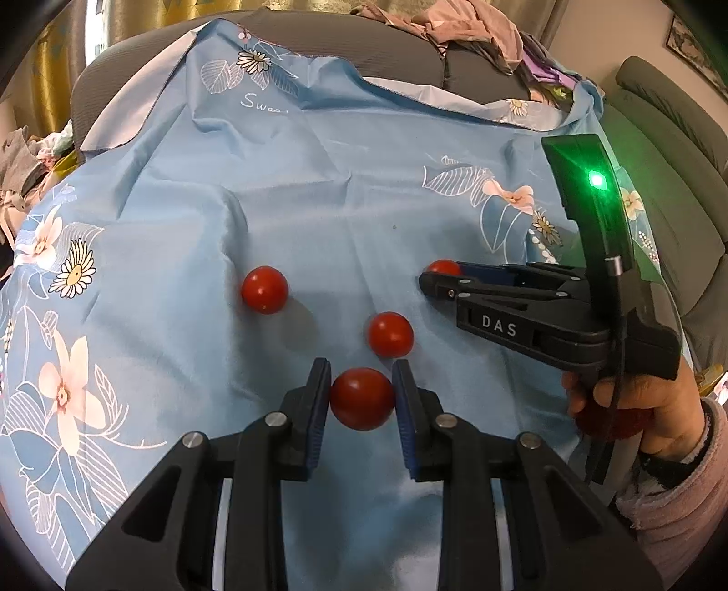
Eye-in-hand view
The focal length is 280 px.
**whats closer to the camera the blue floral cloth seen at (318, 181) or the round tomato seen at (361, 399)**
The round tomato

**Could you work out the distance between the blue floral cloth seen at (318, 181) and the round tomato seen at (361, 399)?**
Roughly 7.4 in

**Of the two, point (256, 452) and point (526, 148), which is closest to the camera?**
Point (256, 452)

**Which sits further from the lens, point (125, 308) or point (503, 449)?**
Point (125, 308)

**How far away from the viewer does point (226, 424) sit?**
Roughly 4.7 in

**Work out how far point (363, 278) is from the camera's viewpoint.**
Roughly 8.4 in

